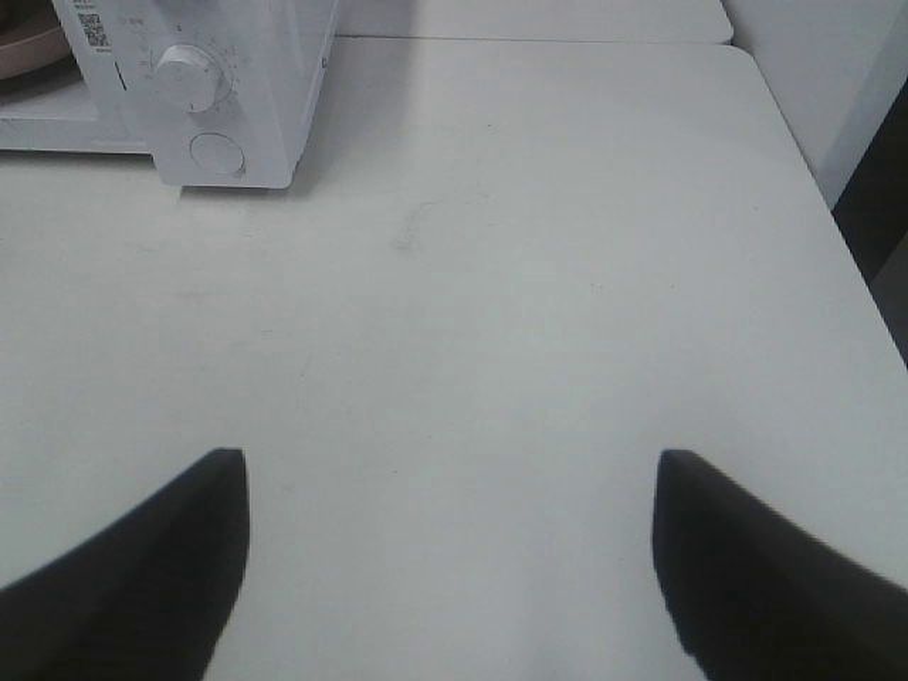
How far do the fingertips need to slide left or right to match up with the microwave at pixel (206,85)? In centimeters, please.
Roughly 14 centimeters left.
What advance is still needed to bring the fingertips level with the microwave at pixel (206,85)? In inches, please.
14 inches in the pointing direction.
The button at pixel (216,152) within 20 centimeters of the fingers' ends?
Nope
